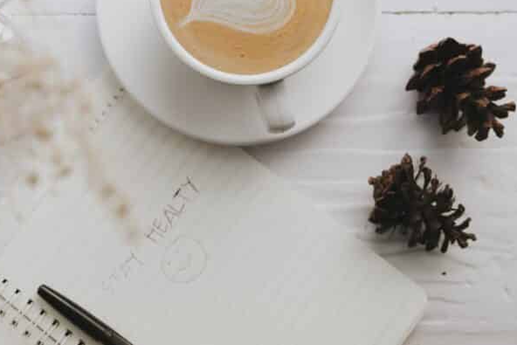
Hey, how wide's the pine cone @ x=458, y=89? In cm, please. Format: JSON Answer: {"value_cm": 5}
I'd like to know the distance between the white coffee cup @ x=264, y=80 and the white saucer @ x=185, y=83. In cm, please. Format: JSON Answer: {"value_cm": 5}
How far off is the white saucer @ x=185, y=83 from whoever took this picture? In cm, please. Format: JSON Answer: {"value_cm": 65}
